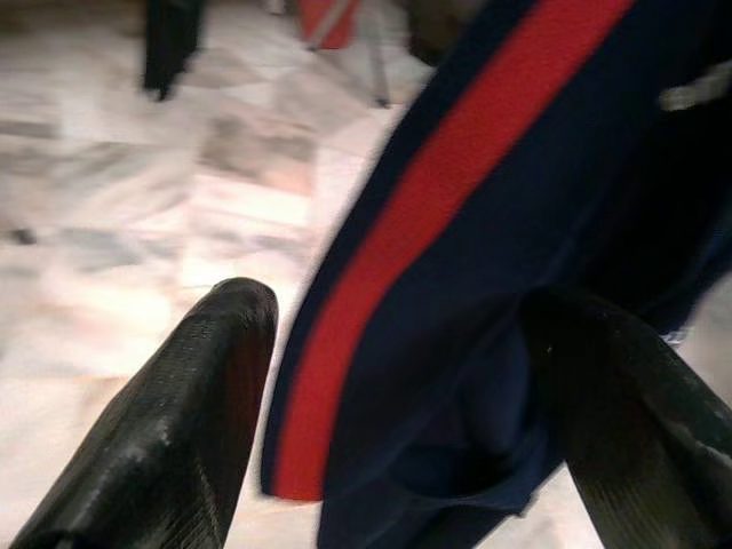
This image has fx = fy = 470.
closer to camera (the surface at (493, 187) vs the surface at (60, 217)) = The surface at (493, 187)
the surface at (268, 249) depth (from camera) = 0.96 meters
range to the surface at (77, 405) = 0.80 meters
sensor-to-surface at (9, 355) distance = 0.82 meters
depth of the surface at (566, 356) = 0.08 meters
est. distance the surface at (60, 217) to the surface at (493, 187) = 1.07 meters
depth to the surface at (120, 237) = 0.93 meters
Euclidean distance the surface at (9, 355) to the surface at (268, 249) = 0.50 meters
